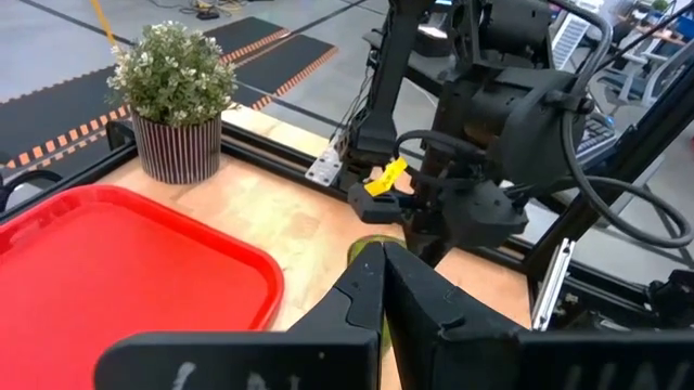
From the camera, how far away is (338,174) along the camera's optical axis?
66.3cm

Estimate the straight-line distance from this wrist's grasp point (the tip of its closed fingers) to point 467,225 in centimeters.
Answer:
19.5

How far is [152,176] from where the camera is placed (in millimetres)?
583

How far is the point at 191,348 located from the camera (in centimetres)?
3.5

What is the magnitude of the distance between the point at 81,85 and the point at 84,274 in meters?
2.299

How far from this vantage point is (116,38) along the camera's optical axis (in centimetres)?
269.3

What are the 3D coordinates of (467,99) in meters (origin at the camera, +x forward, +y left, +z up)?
(0.283, -0.095, 0.080)

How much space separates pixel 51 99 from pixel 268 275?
7.424 feet

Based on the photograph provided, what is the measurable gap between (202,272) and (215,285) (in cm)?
2.9

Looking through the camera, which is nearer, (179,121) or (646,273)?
(179,121)

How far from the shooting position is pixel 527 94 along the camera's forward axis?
229 millimetres

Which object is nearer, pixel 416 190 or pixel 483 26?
pixel 483 26

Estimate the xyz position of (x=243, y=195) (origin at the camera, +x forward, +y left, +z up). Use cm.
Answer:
(60.5, 18.3, 0.5)

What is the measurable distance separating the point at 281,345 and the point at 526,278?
2.219 ft

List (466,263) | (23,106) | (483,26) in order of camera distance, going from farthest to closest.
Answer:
(23,106) → (466,263) → (483,26)

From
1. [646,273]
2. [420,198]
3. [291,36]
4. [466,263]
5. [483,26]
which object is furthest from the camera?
[291,36]

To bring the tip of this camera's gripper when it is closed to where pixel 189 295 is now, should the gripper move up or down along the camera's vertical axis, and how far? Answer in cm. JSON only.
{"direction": "down", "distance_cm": 10.5}

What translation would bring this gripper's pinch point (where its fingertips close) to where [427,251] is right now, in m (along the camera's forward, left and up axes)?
(0.246, -0.069, -0.035)

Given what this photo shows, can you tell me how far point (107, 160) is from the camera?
1.865 feet

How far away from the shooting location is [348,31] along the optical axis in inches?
162.18

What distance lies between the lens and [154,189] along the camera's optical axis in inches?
22.37

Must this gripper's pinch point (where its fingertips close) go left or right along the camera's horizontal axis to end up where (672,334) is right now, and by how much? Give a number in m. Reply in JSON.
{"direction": "right", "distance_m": 0.022}

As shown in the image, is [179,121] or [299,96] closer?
[179,121]

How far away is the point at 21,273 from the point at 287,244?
326 millimetres

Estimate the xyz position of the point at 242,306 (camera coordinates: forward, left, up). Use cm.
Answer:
(45.5, 14.0, -14.0)

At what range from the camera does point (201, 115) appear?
50.8 cm

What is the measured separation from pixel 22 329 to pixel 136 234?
159mm
